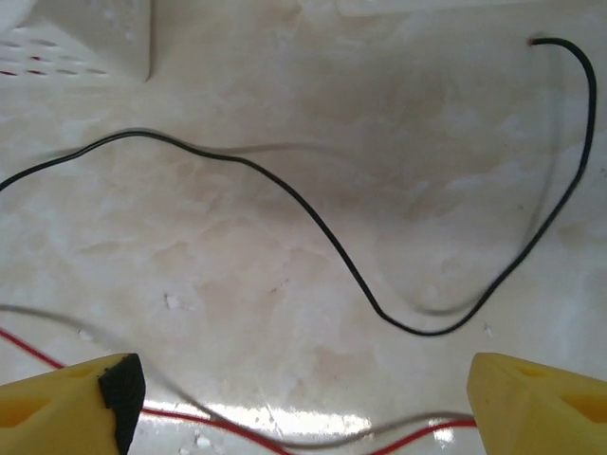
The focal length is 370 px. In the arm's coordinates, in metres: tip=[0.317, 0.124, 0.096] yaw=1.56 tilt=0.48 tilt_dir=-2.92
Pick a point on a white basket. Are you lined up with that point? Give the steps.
White basket: pixel (89, 43)
Where the gripper would land: (326, 307)
Gap right in the image ≈ -0.081 m
Gap up in the image ≈ 0.105 m
Image right, in the arm's axes = (cos(yaw), sin(yaw)) = (cos(1.56), sin(1.56)) = (0.011, 1.000)
Image up, in the arm's axes = (-sin(yaw), cos(yaw)) = (-1.000, 0.011)
Move = gap right * image right + gap up * image up = -0.081 * (0.011, 1.000) + 0.105 * (-1.000, 0.011) = (-0.106, -0.080) m
Goal = tip + move = (0.317, 0.124) + (-0.106, -0.080) = (0.211, 0.044) m
Length of the move = sqrt((-0.106)^2 + (-0.080)^2) = 0.133 m
Lined up (within 0.02 m)? 0.133 >= 0.02, so no
